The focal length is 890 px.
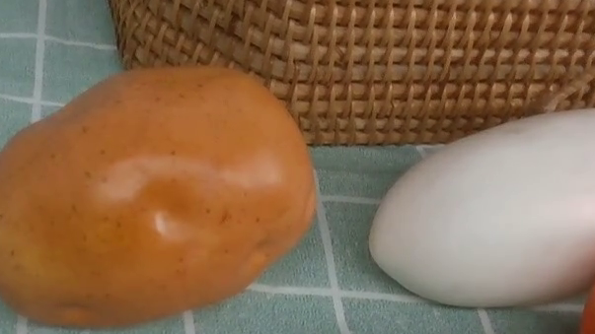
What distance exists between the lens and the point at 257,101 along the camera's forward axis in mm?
240

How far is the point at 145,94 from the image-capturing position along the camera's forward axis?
0.229 m

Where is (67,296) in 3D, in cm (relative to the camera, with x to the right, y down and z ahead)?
(-5.8, 3.3, 22.0)

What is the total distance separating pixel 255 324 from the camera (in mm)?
263

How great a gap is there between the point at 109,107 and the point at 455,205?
0.109 m

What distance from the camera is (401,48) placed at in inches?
12.22

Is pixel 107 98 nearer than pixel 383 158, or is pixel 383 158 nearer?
pixel 107 98

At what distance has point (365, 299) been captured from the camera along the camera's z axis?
0.286m

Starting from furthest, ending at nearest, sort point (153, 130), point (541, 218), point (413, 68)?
point (413, 68) > point (541, 218) > point (153, 130)

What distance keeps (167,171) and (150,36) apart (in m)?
0.114

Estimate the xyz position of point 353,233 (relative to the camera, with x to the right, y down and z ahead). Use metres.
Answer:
(0.019, 0.023, 0.307)

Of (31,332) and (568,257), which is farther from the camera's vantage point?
(568,257)

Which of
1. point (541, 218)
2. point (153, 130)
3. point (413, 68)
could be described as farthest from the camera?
point (413, 68)

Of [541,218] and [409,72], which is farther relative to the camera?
[409,72]

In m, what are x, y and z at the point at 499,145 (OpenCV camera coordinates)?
(0.061, -0.006, 0.286)

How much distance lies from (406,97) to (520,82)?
0.043 metres

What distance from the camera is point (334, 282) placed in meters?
0.287

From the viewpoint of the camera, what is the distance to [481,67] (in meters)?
0.327

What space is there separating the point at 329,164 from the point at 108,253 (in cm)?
13.6

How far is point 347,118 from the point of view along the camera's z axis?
0.324 metres

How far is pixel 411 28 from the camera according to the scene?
306 millimetres

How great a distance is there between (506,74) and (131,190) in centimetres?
16.9

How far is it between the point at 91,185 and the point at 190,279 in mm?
37
